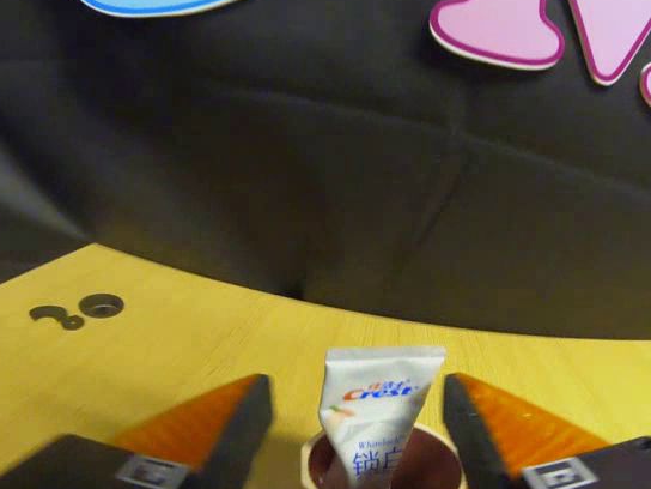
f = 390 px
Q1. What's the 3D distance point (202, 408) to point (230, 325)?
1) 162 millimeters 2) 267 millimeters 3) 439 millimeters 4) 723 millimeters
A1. 2

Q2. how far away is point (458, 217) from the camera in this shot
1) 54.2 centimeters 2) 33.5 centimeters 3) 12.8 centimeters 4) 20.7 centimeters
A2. 2

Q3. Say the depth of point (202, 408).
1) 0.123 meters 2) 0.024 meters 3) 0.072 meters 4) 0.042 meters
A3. 1

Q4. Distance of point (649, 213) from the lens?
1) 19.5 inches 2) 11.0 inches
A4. 2

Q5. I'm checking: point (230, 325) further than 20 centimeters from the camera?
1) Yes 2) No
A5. 1

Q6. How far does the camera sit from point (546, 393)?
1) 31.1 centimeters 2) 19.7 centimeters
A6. 1

